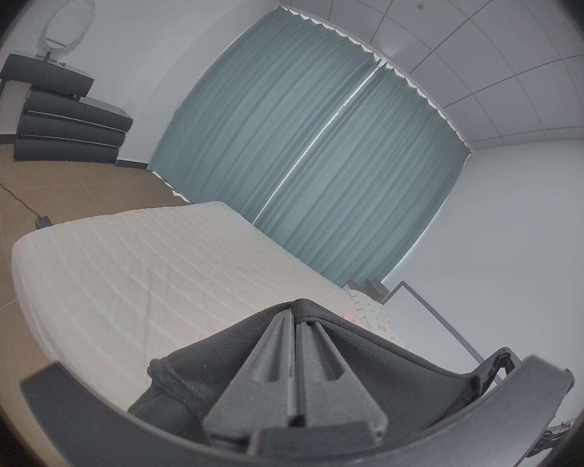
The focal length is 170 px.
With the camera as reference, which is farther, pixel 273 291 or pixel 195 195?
pixel 195 195

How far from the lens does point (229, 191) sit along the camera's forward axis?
5.889 feet

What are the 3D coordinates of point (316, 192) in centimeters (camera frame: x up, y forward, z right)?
(43.0, 175.8, 25.4)

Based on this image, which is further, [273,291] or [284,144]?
[284,144]

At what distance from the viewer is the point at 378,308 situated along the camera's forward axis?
4.808ft

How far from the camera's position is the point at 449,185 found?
165.2 cm

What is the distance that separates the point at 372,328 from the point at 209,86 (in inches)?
115.21

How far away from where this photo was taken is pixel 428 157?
1.590 m

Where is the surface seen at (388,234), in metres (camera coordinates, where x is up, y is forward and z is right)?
(-0.022, 1.846, 1.134)

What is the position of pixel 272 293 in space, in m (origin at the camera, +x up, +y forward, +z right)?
(-0.310, 0.856, -0.100)

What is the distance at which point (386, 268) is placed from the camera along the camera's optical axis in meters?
1.959

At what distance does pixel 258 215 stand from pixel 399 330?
1809 millimetres

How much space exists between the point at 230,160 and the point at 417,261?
7.689ft

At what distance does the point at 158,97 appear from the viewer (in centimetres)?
122.6

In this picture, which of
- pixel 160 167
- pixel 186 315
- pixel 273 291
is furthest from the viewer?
pixel 160 167

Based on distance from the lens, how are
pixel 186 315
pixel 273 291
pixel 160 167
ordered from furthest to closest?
1. pixel 160 167
2. pixel 273 291
3. pixel 186 315

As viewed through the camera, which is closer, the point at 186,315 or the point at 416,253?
the point at 186,315

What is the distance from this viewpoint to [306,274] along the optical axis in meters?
1.396

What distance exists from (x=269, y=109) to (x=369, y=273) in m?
2.216

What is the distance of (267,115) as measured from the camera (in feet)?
5.173

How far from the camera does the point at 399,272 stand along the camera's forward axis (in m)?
1.786

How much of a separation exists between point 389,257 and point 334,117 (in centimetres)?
174.7

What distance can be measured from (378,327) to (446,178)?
6.513ft
